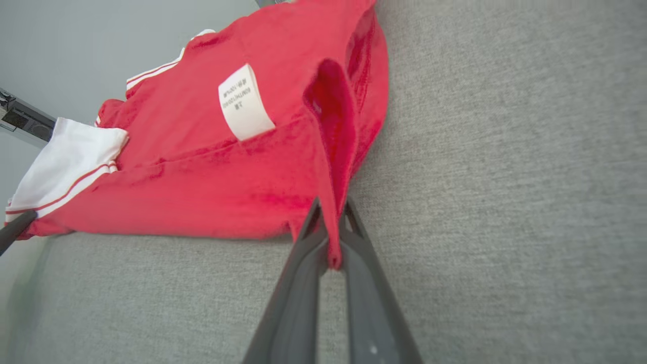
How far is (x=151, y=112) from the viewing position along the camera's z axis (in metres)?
0.283

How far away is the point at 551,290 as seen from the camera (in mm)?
79

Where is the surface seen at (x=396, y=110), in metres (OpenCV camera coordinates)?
(0.039, -0.039, 0.135)

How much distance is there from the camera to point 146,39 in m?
0.680

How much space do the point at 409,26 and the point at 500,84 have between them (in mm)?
78

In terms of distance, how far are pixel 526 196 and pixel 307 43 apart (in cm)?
17.9

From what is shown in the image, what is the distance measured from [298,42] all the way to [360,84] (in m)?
0.095

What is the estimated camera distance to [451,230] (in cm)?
9.9

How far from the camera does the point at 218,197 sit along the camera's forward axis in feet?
0.530

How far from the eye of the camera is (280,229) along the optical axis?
130 millimetres

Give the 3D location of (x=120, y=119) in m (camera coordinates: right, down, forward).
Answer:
(-0.264, -0.081, 0.314)

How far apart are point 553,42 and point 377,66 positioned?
0.084 meters

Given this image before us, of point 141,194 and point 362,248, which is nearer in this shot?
point 362,248

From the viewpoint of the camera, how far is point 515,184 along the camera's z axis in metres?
0.096

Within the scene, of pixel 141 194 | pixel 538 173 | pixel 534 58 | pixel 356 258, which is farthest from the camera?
pixel 141 194

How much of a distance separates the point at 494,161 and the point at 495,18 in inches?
3.61

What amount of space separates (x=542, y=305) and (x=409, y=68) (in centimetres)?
12.6

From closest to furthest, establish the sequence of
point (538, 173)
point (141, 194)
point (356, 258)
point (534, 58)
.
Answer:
point (356, 258), point (538, 173), point (534, 58), point (141, 194)

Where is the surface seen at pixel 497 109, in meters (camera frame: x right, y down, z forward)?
(0.078, -0.032, 0.111)

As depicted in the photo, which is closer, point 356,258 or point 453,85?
point 356,258

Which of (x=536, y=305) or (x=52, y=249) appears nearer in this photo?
(x=536, y=305)

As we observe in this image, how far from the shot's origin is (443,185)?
0.108 meters

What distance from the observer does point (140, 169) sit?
0.211 metres
